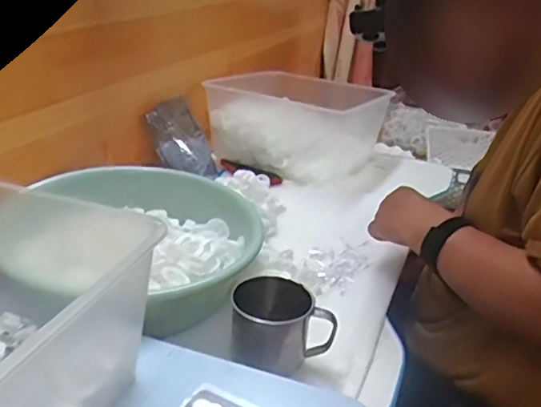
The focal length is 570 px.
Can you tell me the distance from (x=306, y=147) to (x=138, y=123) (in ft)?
0.994

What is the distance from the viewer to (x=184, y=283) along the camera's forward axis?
0.583m

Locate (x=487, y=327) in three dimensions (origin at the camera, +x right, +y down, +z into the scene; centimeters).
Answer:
(23.2, 13.2, 60.9)

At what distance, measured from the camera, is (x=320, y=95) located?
3.823 feet

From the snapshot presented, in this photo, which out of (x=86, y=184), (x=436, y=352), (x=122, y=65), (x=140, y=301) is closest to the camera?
(x=140, y=301)

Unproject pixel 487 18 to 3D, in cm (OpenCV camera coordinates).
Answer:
(25.2, -21.5, 66.2)

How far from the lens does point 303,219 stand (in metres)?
0.894

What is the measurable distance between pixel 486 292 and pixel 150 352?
0.342m

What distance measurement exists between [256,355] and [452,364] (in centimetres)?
23.7

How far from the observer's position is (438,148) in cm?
157.3

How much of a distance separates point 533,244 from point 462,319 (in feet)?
0.498

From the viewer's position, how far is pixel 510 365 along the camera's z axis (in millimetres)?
593

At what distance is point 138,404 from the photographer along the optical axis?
478 millimetres

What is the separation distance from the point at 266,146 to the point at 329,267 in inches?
12.94

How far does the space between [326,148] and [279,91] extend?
243mm

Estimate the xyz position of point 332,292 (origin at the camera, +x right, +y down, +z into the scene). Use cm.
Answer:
(7.7, 11.0, 70.7)

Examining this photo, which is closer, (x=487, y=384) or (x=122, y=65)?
(x=487, y=384)

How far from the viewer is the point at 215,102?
39.99 inches

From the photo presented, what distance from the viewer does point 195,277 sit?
602mm

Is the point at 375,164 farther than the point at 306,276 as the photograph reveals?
Yes

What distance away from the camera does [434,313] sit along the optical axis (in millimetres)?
692

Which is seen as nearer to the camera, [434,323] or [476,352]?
[476,352]

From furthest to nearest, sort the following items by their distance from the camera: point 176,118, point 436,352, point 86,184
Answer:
1. point 176,118
2. point 86,184
3. point 436,352
